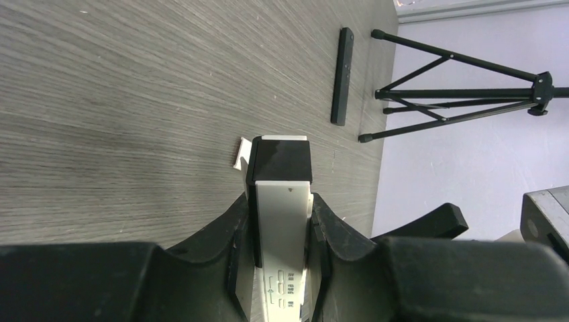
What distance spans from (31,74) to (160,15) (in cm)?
8.3

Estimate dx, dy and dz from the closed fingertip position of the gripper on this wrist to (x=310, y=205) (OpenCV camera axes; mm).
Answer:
(13, -1, -36)

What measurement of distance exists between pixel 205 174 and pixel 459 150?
736 millimetres

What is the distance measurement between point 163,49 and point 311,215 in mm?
153

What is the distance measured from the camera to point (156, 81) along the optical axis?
18.7cm

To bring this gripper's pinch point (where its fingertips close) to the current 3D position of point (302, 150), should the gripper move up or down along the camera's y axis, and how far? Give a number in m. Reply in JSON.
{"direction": "up", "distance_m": 0.023}

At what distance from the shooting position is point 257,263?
125 mm

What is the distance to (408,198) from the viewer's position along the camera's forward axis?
0.797 m

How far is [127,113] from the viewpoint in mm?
173

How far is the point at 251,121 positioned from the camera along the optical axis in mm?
281

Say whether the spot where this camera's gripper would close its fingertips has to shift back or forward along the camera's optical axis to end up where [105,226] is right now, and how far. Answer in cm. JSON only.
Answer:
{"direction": "forward", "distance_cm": 1.9}

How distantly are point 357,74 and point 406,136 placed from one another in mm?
347

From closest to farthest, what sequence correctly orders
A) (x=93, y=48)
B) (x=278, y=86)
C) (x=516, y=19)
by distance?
(x=93, y=48) → (x=278, y=86) → (x=516, y=19)

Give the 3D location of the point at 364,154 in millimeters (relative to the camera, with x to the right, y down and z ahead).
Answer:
(181, -16, 656)

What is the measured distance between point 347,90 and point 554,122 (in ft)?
1.847

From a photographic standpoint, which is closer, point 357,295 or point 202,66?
point 357,295

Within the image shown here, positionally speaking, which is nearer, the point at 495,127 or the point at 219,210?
the point at 219,210

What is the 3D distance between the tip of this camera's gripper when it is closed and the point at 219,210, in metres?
0.119

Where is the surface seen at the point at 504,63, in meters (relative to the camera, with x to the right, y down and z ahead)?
(0.563, -0.251, 0.732)

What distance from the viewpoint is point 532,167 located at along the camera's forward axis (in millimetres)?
682

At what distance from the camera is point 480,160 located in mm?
729

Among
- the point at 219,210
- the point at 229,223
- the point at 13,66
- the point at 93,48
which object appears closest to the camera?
the point at 229,223

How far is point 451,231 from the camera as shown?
0.197 metres

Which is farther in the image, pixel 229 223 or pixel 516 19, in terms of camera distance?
pixel 516 19

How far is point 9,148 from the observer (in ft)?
0.420

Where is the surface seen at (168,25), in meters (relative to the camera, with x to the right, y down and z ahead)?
(-0.077, -0.090, 0.190)

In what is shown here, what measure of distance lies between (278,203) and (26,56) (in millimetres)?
133
